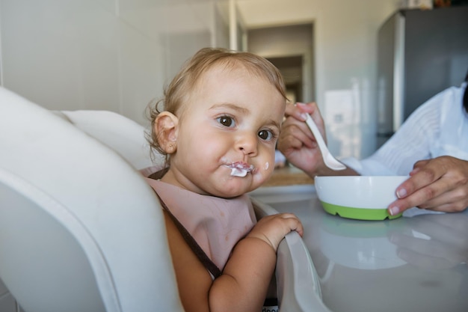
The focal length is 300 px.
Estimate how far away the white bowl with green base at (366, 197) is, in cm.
54.4
